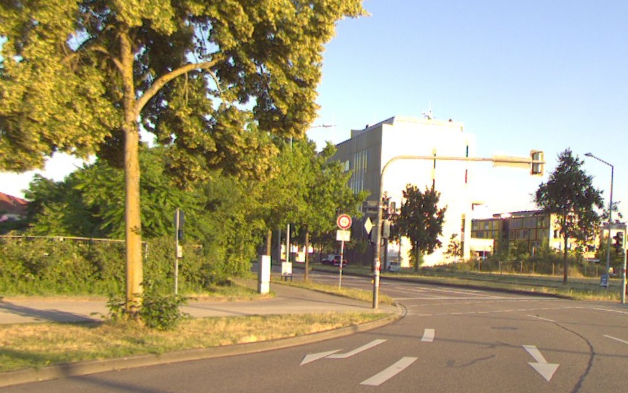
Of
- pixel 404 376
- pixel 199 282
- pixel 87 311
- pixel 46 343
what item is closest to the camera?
pixel 404 376

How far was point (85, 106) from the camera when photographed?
11614mm

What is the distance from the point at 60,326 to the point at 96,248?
38.8ft

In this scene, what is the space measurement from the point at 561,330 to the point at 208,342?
30.5ft

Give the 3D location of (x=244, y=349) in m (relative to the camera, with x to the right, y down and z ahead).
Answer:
(-1.21, 2.55, 11.69)

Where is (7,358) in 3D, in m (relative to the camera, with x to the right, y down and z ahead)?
(-4.05, 2.07, 9.06)

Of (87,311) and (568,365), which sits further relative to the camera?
(87,311)

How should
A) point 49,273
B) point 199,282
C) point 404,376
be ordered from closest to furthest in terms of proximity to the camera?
point 404,376 → point 49,273 → point 199,282

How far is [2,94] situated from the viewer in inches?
379

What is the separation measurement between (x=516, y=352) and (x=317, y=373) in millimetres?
4464

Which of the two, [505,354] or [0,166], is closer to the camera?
[0,166]

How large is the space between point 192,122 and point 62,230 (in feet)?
58.6

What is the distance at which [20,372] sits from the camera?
8.28 meters

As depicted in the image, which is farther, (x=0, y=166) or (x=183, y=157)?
(x=183, y=157)

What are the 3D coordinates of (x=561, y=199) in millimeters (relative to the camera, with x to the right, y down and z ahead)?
(20337, 261, 55306)

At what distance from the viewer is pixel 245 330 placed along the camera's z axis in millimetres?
13450

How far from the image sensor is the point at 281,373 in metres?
8.90

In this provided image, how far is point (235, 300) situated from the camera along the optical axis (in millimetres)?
22501

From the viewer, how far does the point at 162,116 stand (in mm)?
13754

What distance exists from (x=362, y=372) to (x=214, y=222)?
2322 centimetres

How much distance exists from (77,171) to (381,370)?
2281 centimetres

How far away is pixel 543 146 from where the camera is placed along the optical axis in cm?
2663

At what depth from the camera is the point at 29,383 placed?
8.01 meters
